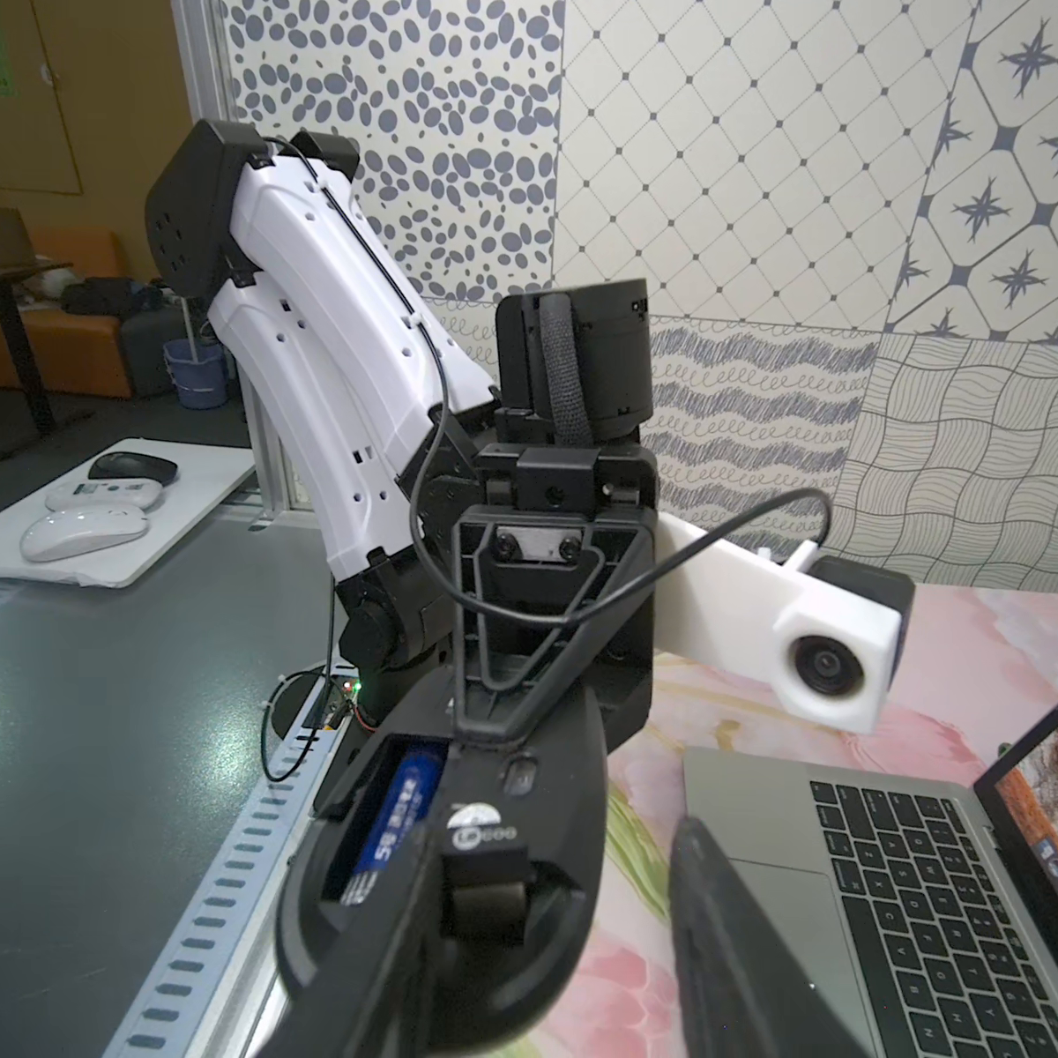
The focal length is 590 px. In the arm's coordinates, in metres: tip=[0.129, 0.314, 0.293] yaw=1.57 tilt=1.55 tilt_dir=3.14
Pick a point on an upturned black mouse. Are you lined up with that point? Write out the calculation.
Upturned black mouse: at (560, 761)
Going straight down, the gripper lands at: (546, 911)
Error right in the image: about 0.003 m
Error up in the image: about 0.030 m
Image right, in the arm's axes = (cos(yaw), sin(yaw)) = (cos(1.57), sin(1.57)) = (0.001, 1.000)
Image up, in the arm's axes = (-sin(yaw), cos(yaw)) = (-1.000, 0.001)
Move = error right * image right + error up * image up = 0.003 * (0.001, 1.000) + 0.030 * (-1.000, 0.001) = (-0.030, 0.003) m
Target = tip + move = (0.129, 0.314) + (-0.030, 0.003) = (0.099, 0.317) m
Distance to move = sqrt((-0.030)^2 + 0.003^2) = 0.030 m
Lined up (within 0.02 m)? 0.030 >= 0.02, so no
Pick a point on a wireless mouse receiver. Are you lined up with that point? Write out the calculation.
Wireless mouse receiver: at (487, 849)
Going straight down, the gripper lands at: (546, 911)
Error right in the image: about -0.011 m
Error up in the image: about 0.005 m
Image right, in the arm's axes = (cos(yaw), sin(yaw)) = (cos(1.57), sin(1.57)) = (0.001, 1.000)
Image up, in the arm's axes = (-sin(yaw), cos(yaw)) = (-1.000, 0.001)
Move = error right * image right + error up * image up = -0.011 * (0.001, 1.000) + 0.005 * (-1.000, 0.001) = (-0.005, -0.011) m
Target = tip + move = (0.129, 0.314) + (-0.005, -0.011) = (0.124, 0.303) m
Distance to move = sqrt((-0.005)^2 + (-0.011)^2) = 0.012 m
Lined up (within 0.02 m)? 0.012 < 0.02, so yes
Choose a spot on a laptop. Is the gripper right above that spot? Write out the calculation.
Laptop: at (905, 872)
Going straight down, the gripper lands at: (546, 911)
Error right in the image: about 0.255 m
Error up in the image: about 0.187 m
Image right, in the arm's axes = (cos(yaw), sin(yaw)) = (cos(1.57), sin(1.57)) = (0.001, 1.000)
Image up, in the arm's axes = (-sin(yaw), cos(yaw)) = (-1.000, 0.001)
Move = error right * image right + error up * image up = 0.255 * (0.001, 1.000) + 0.187 * (-1.000, 0.001) = (-0.187, 0.255) m
Target = tip + move = (0.129, 0.314) + (-0.187, 0.255) = (-0.058, 0.569) m
Distance to move = sqrt((-0.187)^2 + 0.255^2) = 0.316 m
Lined up (within 0.02 m)? 0.316 >= 0.02, so no
